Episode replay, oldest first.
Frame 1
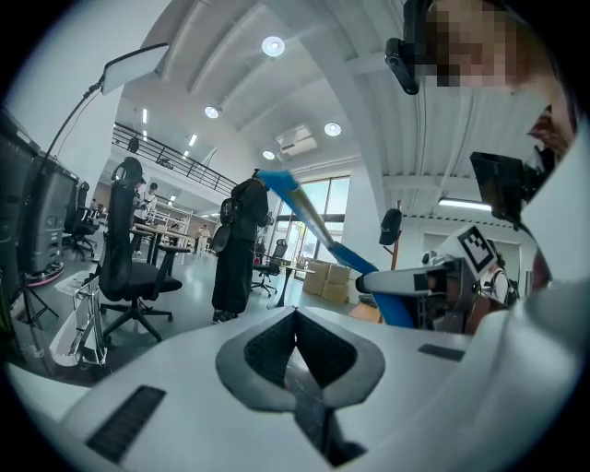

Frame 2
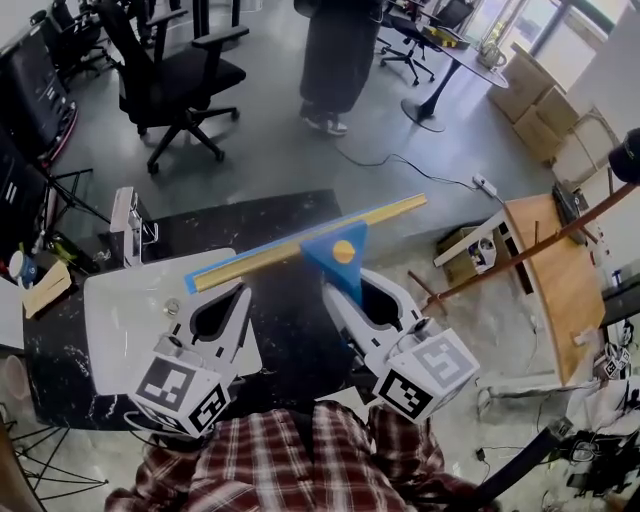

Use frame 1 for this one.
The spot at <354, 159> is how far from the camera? 14.2 feet
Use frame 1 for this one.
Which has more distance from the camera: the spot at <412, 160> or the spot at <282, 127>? the spot at <282, 127>
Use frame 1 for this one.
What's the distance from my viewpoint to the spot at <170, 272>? 6.1 feet
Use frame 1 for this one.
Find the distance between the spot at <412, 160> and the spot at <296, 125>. 14.2 feet
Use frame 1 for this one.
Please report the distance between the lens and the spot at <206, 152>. 18.0 feet
